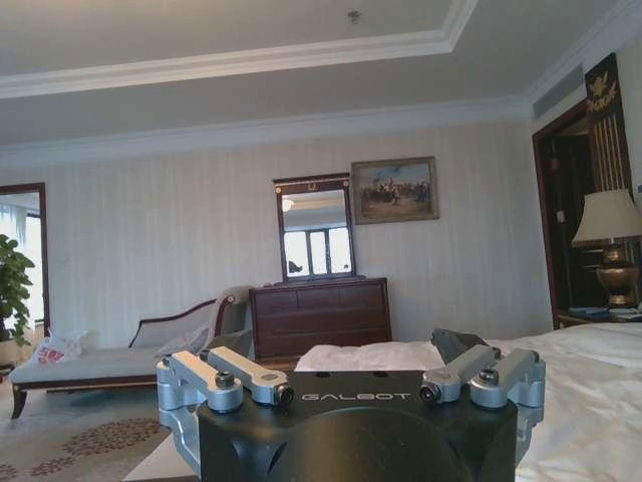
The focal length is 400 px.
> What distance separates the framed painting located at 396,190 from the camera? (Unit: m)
3.77 metres
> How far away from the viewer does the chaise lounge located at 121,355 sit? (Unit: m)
3.28 metres
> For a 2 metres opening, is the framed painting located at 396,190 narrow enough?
yep
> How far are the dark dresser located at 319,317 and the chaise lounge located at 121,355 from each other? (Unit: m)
1.67 metres
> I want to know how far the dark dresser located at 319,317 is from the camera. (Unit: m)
3.27 metres
